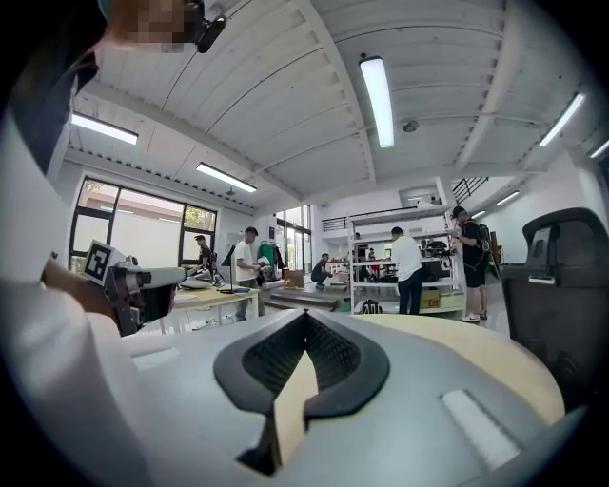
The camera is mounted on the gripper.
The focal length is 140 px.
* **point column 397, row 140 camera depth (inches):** 71
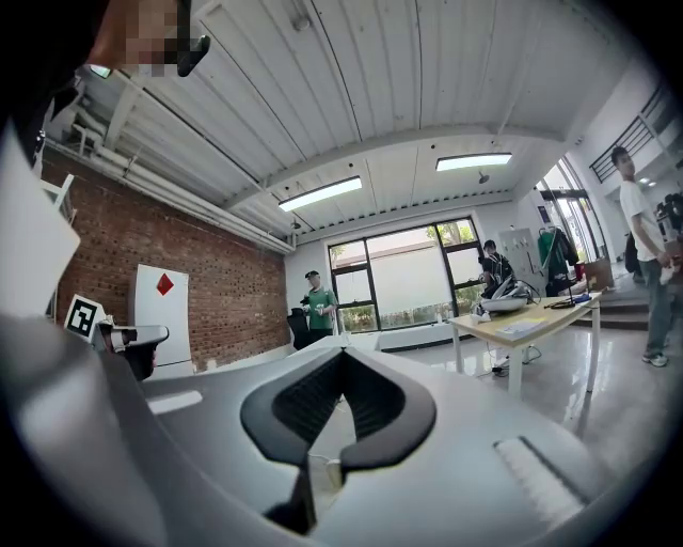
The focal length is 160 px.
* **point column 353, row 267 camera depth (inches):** 146
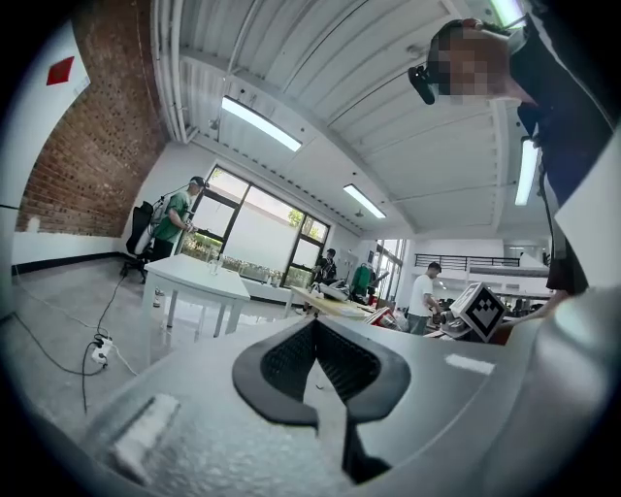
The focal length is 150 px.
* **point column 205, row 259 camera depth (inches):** 108
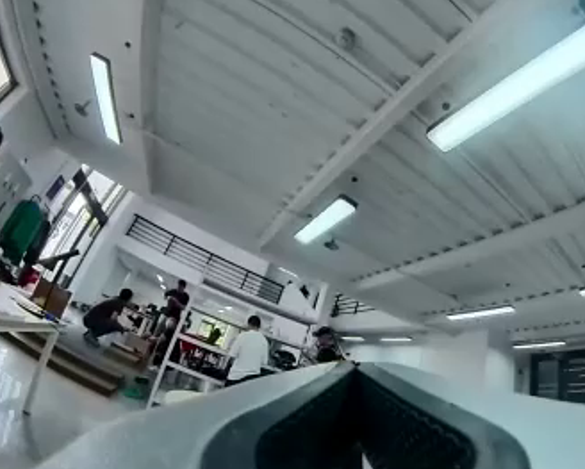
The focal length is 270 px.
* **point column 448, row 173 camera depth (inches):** 80
